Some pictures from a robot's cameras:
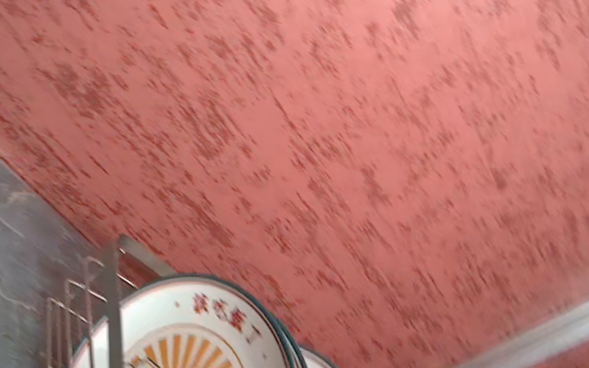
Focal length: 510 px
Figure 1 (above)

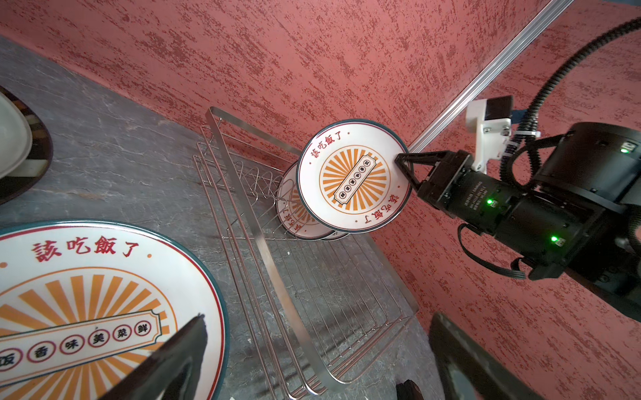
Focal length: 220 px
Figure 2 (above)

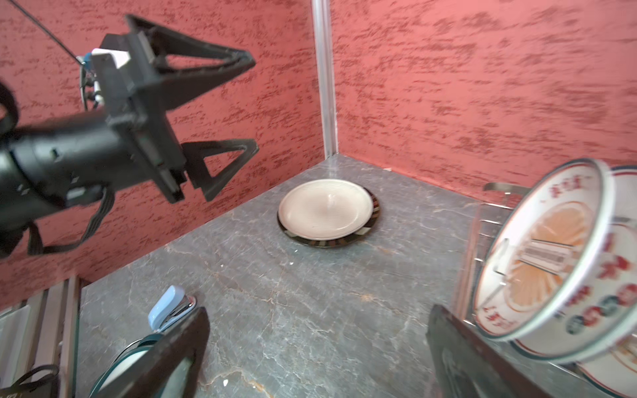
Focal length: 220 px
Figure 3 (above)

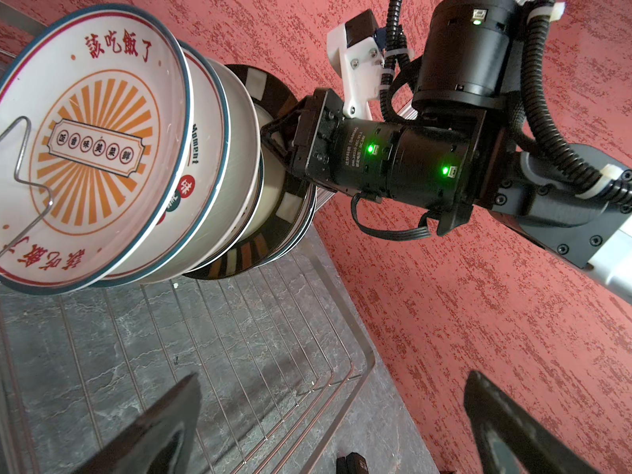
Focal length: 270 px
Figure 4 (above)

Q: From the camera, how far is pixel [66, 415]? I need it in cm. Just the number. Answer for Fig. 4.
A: 20.1
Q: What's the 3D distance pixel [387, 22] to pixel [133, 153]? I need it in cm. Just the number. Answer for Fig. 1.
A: 30.8
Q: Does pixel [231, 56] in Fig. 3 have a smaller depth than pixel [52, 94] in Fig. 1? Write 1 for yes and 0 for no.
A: 1
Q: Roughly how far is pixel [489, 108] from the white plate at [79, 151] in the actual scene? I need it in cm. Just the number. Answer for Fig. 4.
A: 29.5
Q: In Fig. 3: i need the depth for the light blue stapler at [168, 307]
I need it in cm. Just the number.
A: 33.3
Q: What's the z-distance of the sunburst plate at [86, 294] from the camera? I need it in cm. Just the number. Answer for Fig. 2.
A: 18.5
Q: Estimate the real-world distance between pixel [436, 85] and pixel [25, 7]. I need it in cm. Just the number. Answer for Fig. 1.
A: 44.7
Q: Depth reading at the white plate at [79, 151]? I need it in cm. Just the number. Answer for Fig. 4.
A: 21.8
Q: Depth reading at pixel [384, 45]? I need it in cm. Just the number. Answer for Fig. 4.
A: 21.8
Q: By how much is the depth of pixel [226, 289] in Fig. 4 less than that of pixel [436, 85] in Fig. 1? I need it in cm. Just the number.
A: 22.8
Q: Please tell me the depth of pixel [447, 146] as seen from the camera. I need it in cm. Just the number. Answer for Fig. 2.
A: 81.2
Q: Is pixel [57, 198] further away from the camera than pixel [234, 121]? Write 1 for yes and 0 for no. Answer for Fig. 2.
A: 0
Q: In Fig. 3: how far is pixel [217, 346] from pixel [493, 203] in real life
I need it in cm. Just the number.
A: 59.4
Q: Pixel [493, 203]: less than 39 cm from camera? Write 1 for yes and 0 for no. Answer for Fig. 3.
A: 0
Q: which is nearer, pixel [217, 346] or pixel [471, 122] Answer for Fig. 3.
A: pixel [217, 346]
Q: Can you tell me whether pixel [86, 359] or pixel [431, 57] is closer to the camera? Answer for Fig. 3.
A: pixel [86, 359]
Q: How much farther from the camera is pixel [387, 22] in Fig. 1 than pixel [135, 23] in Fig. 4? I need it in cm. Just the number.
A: 34.8
